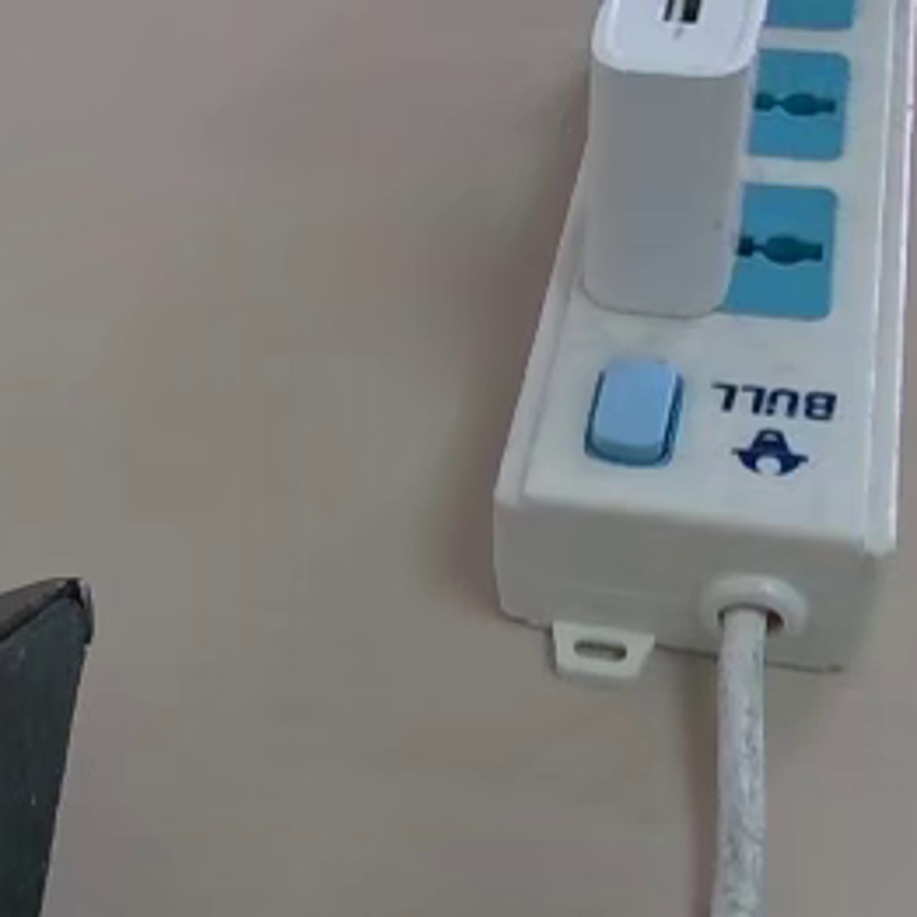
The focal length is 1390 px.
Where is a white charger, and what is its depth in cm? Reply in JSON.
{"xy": [659, 155], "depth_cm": 19.7}
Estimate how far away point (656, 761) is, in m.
0.209
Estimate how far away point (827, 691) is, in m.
0.213
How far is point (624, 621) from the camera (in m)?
0.218
